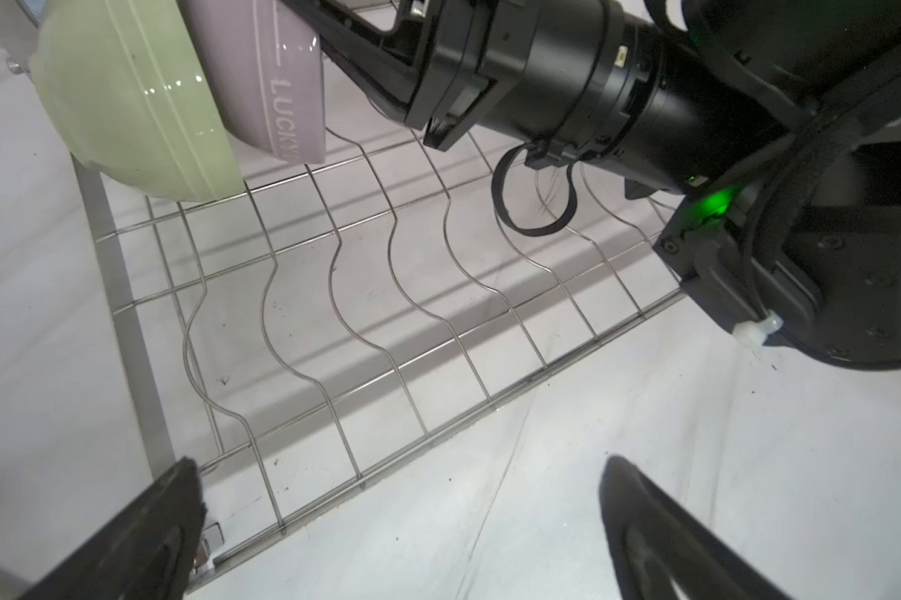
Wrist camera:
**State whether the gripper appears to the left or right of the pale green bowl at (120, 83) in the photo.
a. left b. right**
b

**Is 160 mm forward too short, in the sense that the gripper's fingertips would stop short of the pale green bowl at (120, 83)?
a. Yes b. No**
b

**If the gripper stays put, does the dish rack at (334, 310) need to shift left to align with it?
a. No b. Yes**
a

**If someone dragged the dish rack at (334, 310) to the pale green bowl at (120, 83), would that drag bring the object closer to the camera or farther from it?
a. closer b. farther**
a

